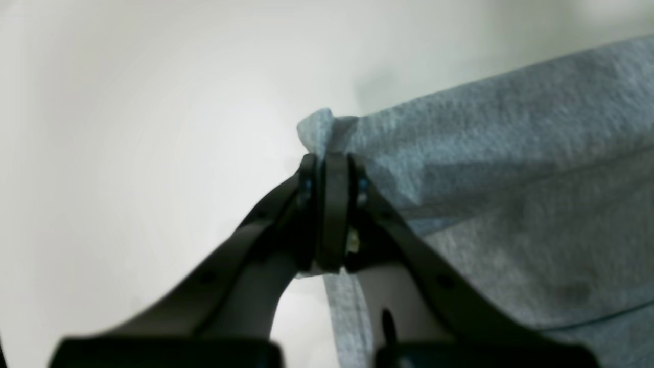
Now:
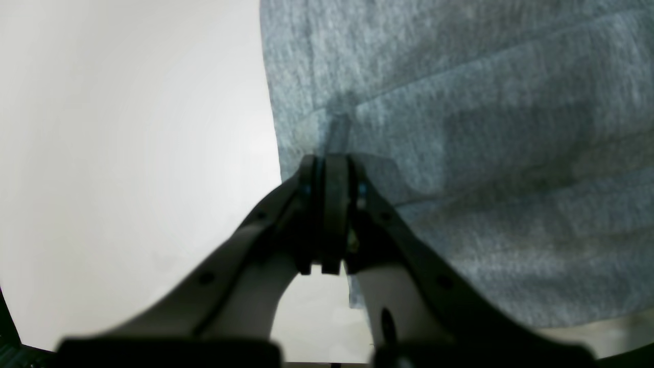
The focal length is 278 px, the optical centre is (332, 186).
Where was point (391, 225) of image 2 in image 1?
on the gripper
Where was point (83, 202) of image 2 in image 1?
out of view
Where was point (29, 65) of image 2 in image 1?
[80, 323]
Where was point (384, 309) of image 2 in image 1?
on the gripper
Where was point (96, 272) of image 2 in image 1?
out of view
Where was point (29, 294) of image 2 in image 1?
out of view
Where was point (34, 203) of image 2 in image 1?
out of view
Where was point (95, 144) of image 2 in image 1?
out of view
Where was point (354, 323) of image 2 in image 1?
out of view
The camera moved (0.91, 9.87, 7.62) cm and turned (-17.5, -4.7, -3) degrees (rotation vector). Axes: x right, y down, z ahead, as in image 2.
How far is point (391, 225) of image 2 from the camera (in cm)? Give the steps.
Same point in image 1: it moves with the camera, so can't triangulate
Depth by eye ≈ 8.3 cm
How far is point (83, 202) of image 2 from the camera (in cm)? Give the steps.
Same point in image 1: out of view, so can't triangulate
Depth by eye ≈ 19.9 cm
